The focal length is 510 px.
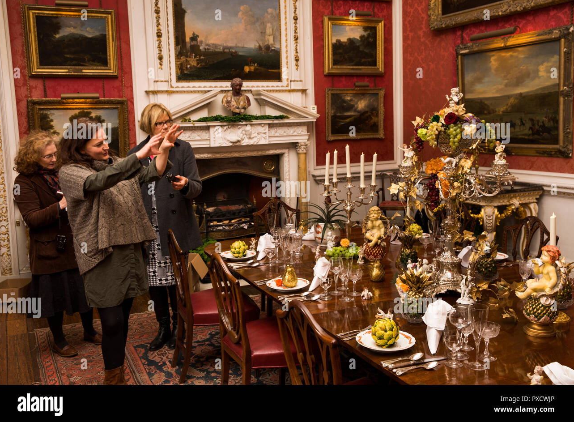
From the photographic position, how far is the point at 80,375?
3657 millimetres

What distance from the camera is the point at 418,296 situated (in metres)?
2.40

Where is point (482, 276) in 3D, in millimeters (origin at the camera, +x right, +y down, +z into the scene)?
(1112, 375, 2926)

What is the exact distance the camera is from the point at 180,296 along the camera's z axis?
11.8 ft

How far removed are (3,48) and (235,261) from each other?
3833 millimetres

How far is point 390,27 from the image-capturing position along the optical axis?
24.1 feet

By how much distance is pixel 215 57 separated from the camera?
6431 mm

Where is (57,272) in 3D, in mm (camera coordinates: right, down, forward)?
(-1748, 470, 3895)

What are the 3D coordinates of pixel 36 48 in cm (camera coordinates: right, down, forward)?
(-271, -176, 554)

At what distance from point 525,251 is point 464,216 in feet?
4.31

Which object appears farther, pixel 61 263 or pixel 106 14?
pixel 106 14

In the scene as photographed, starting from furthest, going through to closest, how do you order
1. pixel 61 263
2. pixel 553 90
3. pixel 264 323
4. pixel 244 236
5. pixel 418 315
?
1. pixel 244 236
2. pixel 553 90
3. pixel 61 263
4. pixel 264 323
5. pixel 418 315

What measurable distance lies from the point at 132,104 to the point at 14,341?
9.98 feet

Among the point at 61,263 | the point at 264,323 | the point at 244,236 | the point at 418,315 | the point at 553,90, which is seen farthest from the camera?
the point at 244,236

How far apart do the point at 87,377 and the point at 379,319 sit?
7.90 ft

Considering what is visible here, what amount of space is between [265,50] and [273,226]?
3.65 metres

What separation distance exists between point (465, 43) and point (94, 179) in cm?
522

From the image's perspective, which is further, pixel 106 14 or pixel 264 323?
pixel 106 14

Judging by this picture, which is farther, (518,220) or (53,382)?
(518,220)

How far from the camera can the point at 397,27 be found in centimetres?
737

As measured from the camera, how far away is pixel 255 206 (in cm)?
701

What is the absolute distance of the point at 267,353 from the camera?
2.83 meters

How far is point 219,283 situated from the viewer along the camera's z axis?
2.96 m
